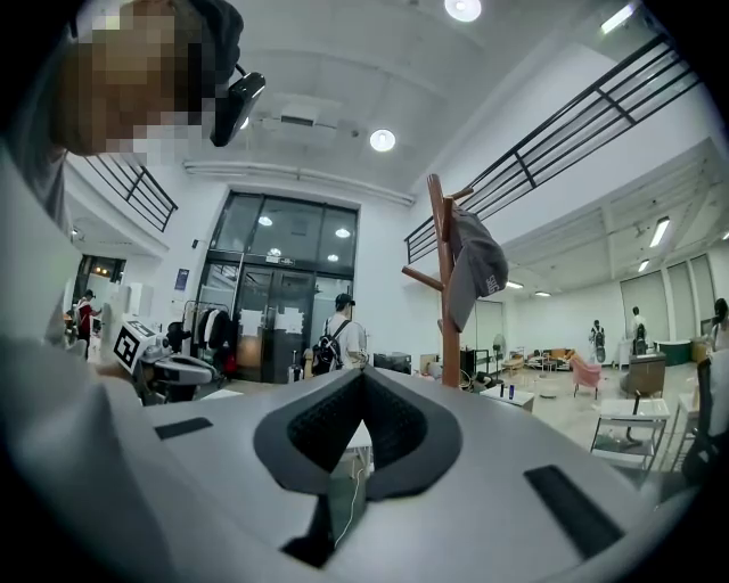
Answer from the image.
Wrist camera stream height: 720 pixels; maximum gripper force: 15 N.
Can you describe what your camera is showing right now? It's a wide fisheye view of a bright, white-walled room with high ceilings, where a gray cap hangs on a wooden stand beyond my gripper and several people are around the room.
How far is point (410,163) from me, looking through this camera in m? 3.54 metres
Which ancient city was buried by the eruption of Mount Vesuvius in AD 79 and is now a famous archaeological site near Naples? Pompeii was buried by that eruption.
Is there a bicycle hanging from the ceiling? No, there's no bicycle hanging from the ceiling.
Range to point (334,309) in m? 3.83 metres
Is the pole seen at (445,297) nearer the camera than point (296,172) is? yep
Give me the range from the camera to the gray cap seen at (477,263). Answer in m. 0.25 metres
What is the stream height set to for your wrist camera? 720 pixels
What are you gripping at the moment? Nothing that I can see.
